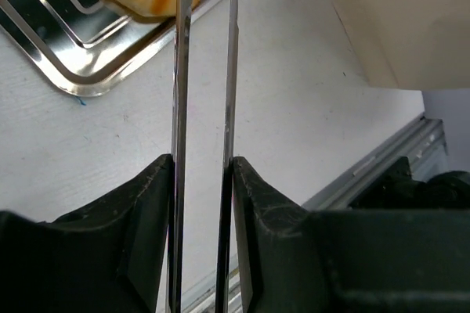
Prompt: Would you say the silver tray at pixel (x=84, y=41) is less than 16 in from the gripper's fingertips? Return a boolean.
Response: true

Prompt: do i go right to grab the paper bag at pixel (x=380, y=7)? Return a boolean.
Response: true

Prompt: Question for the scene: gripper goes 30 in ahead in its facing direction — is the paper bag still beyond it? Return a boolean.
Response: false

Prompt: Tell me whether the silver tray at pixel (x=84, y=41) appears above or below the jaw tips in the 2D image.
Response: above

